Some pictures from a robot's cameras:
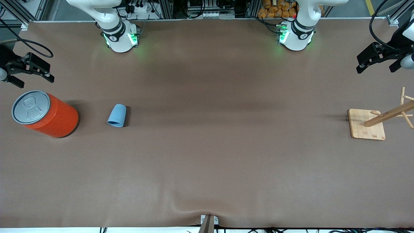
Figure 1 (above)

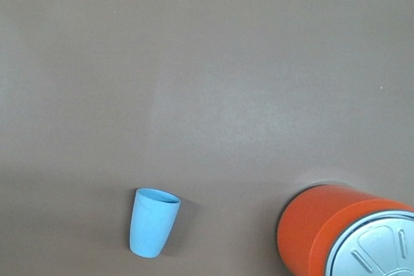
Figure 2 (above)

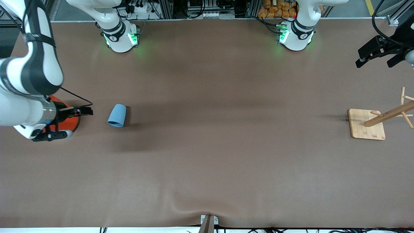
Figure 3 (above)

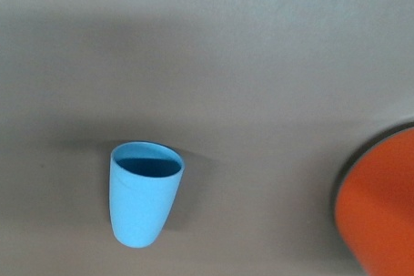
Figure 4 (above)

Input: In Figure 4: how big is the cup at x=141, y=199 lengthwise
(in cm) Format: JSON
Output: {"answer_cm": 12.0}
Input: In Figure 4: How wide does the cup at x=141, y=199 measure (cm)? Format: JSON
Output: {"answer_cm": 7.2}
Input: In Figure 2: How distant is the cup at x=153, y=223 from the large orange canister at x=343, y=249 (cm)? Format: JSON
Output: {"answer_cm": 28.5}
